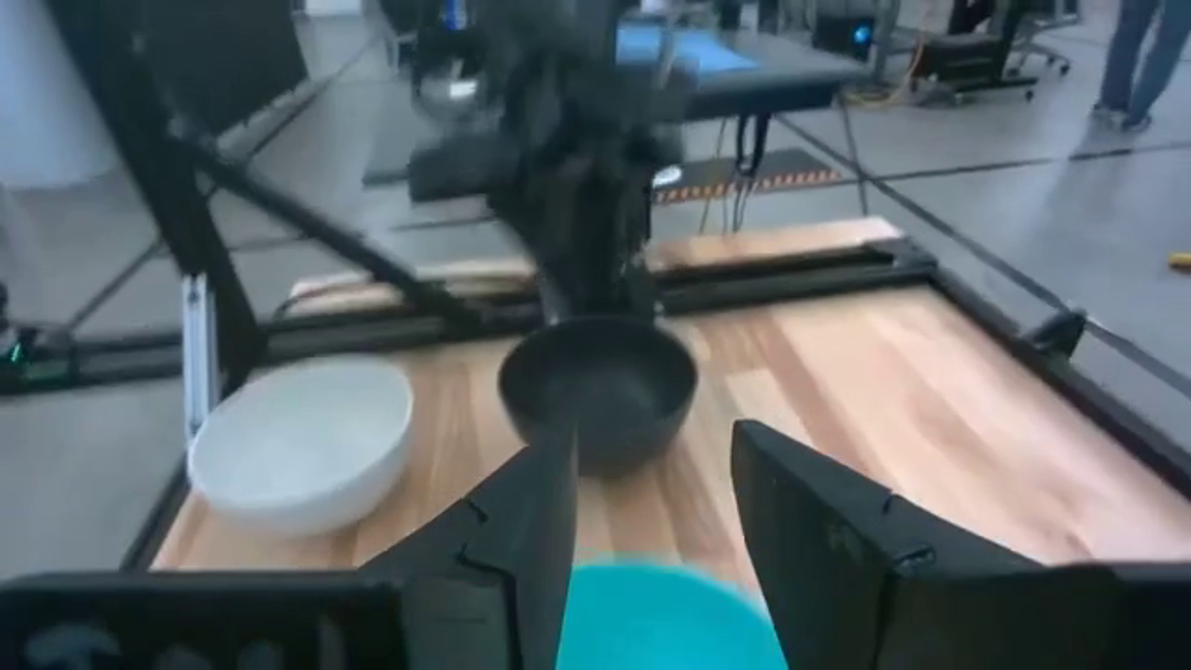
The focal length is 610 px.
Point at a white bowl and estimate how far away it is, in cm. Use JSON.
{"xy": [294, 458], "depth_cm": 47.9}
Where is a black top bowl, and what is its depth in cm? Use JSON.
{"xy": [598, 375], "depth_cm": 52.0}
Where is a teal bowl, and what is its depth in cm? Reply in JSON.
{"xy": [655, 616], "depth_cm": 27.1}
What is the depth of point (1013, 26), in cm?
405.8
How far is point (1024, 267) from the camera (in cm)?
239.2
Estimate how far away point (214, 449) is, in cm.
42.1
